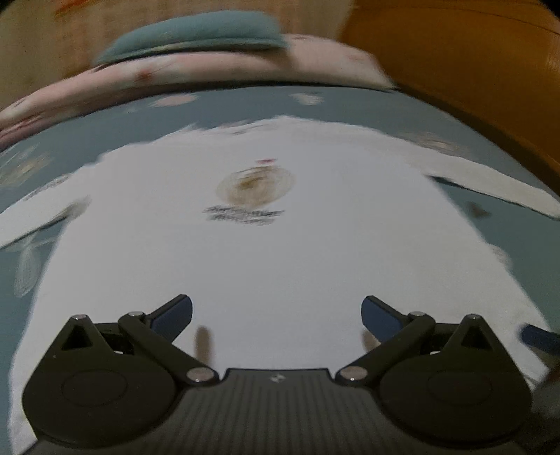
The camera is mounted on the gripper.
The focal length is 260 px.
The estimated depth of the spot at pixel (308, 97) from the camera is 64.3 cm.
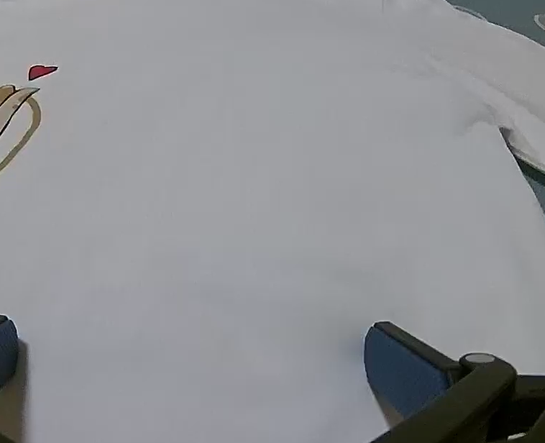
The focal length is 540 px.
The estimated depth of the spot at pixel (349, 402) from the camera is 13.4 cm.
